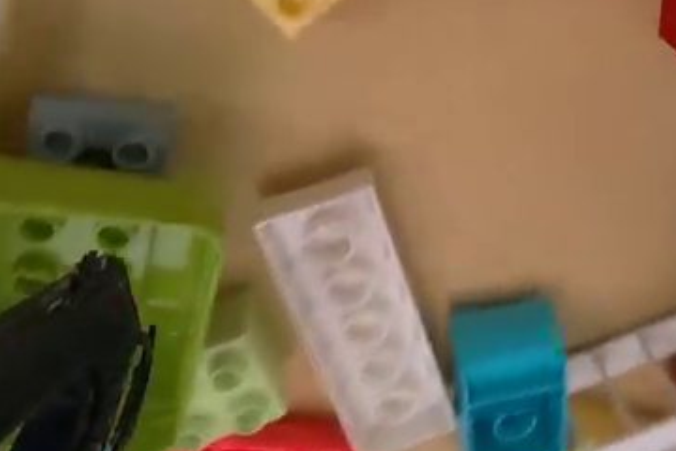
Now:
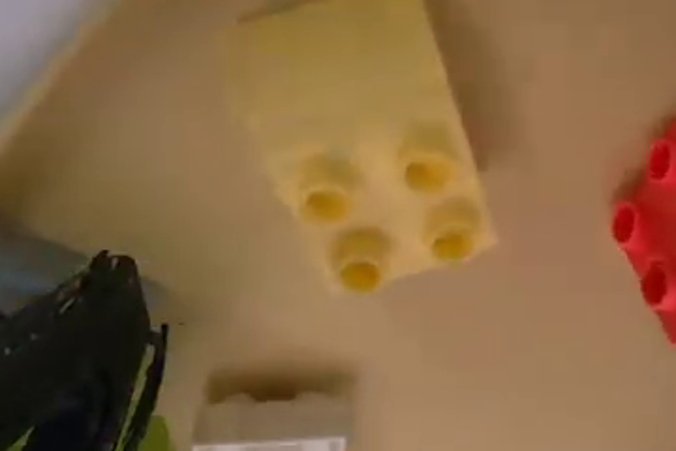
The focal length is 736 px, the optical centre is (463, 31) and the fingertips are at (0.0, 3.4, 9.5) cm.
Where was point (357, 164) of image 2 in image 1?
out of view
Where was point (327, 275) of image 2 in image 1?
[269, 12]
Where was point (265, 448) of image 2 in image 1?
[314, 211]
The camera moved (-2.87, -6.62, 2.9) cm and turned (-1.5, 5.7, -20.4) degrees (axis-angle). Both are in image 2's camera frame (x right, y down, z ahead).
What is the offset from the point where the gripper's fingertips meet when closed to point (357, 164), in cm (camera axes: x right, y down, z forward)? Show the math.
In image 1: out of view, so can't triangulate
Depth by eye ≈ 11.6 cm
Right of the camera = (x - centre x) × depth / focal length = (357 - 463) × 11.6 / 736 = -1.7 cm
Down from the camera = (y - centre y) × depth / focal length = (164 - 31) × 11.6 / 736 = 2.1 cm
Offset = (right, down, depth) - fingertips = (-1.7, 2.1, 11.6) - (0.0, 3.4, 9.5) = (-1.7, -1.3, 2.1) cm
If I closed now, would that point be between the fingertips? no
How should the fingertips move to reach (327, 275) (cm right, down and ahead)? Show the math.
In image 1: (269, 12)
Lens distortion: small
Without the rotation = (269, 12) rotated by (1.5, -5.7, 20.4) degrees = (212, -90)
Disparity in y = -90 - 275 = -365 px
Pixels from centre = -90 - 31 = -121 px
Depth = (focal length × move down - pixels from centre × move ahead) / disparity = (736 × (-6.62) - (-121) × 2.9) / (-365) = (-4872.32 - (-350.9)) / (-365) = -4521.42 / (-365) = 12.4 cm
Right of the camera = (x - centre x) × depth / focal length = (327 - 463) × 12.4 / 736 = -2.3 cm
Down from the camera = (y - centre y) × depth / focal length = (275 - 31) × 12.4 / 736 = 4.1 cm
Offset = (right, down, depth) - fingertips = (-2.3, 4.1, 12.4) - (0.0, 3.4, 9.5) = (-2.3, 0.7, 2.9) cm
If I closed now, would that point be between the fingertips? no
